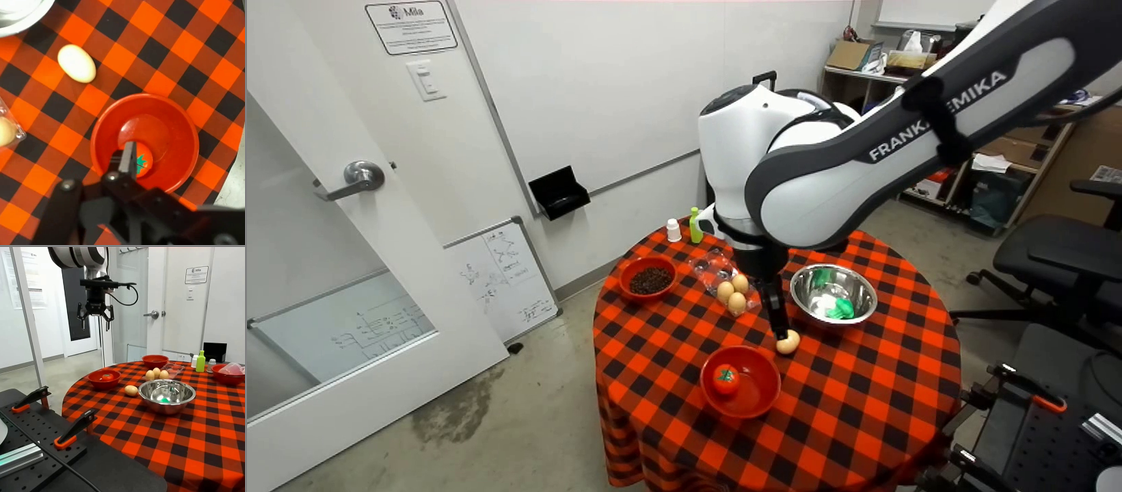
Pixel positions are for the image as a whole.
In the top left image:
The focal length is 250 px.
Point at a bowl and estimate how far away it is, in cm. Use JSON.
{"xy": [174, 136], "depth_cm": 41.8}
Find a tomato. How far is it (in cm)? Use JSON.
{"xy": [145, 160], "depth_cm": 40.1}
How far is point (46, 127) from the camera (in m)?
0.41
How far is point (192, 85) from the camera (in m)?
0.42
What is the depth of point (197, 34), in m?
0.42
